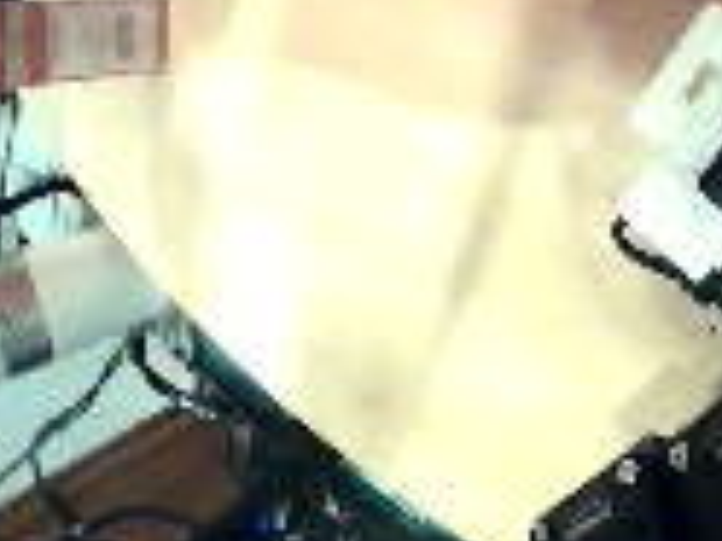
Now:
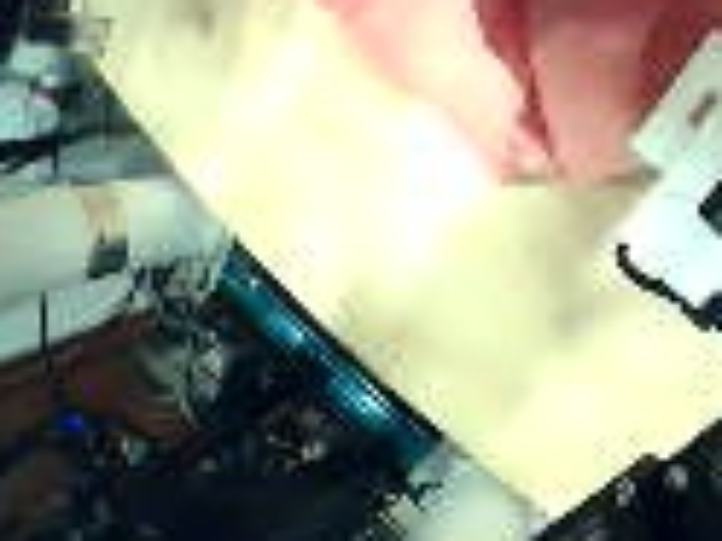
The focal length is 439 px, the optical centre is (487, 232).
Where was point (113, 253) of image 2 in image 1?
[37, 338]
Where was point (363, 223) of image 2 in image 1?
[259, 214]
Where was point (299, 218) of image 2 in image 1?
[195, 234]
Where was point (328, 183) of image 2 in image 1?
[206, 164]
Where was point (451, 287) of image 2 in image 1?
[418, 300]
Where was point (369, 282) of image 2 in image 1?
[296, 316]
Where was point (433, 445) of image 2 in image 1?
out of view
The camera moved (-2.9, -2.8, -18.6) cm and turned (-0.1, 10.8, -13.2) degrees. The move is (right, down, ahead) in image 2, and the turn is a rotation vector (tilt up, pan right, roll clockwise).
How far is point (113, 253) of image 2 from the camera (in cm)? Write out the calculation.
Match in image 1: (37, 338)
Lens distortion: too large to triangulate
Estimated depth: about 33.6 cm
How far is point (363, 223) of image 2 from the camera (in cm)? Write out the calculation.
Match in image 1: (259, 214)
Lens distortion: too large to triangulate
Estimated depth: about 34.6 cm
